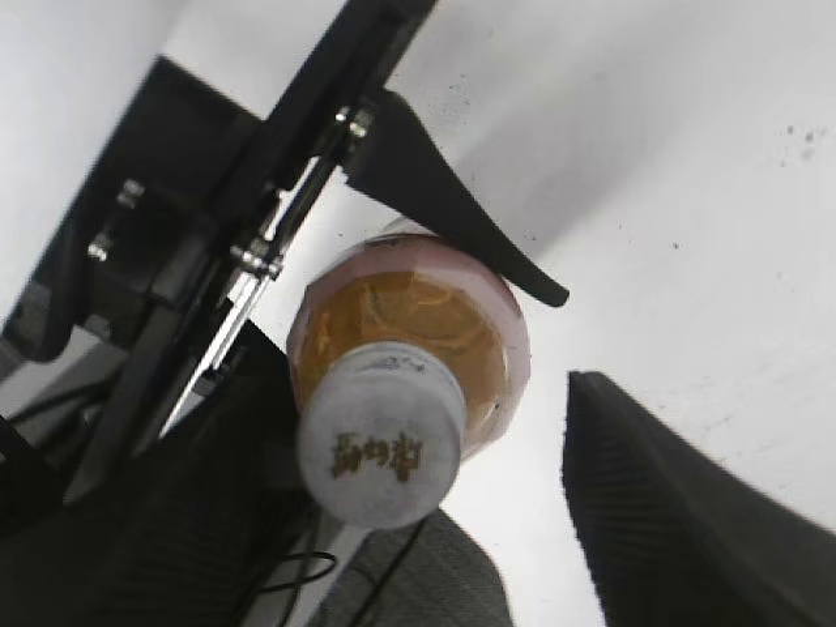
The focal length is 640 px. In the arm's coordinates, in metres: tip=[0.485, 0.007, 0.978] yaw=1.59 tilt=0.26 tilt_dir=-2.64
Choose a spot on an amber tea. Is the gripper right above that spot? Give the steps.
Amber tea: at (418, 315)
Going straight down, the gripper lands at: (415, 423)
Error right in the picture ~ -0.002 m
Error up in the picture ~ 0.015 m
Picture right, in the arm's axes = (cos(yaw), sin(yaw)) = (cos(1.59), sin(1.59)) = (-0.019, 1.000)
Picture up, in the arm's axes = (-sin(yaw), cos(yaw)) = (-1.000, -0.019)
Move = error right * picture right + error up * picture up = -0.002 * (-0.019, 1.000) + 0.015 * (-1.000, -0.019) = (-0.015, -0.002) m
Goal = tip + move = (0.485, 0.007) + (-0.015, -0.002) = (0.470, 0.005) m
Length of the move = sqrt((-0.015)**2 + (-0.002)**2) = 0.015 m
Lined up (within 0.02 m)? 0.015 < 0.02, so yes
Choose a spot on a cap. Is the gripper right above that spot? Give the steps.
Cap: at (382, 451)
Going straight down, the gripper lands at: (415, 423)
Error right in the picture ~ -0.004 m
Error up in the picture ~ 0.000 m
Picture right, in the arm's axes = (cos(yaw), sin(yaw)) = (cos(1.59), sin(1.59)) = (-0.019, 1.000)
Picture up, in the arm's axes = (-sin(yaw), cos(yaw)) = (-1.000, -0.019)
Move = error right * picture right + error up * picture up = -0.004 * (-0.019, 1.000) + 0.000 * (-1.000, -0.019) = (0.000, -0.004) m
Goal = tip + move = (0.485, 0.007) + (0.000, -0.004) = (0.485, 0.003) m
Length of the move = sqrt(0.000**2 + (-0.004)**2) = 0.004 m
Lined up (within 0.02 m)? 0.004 < 0.02, so yes
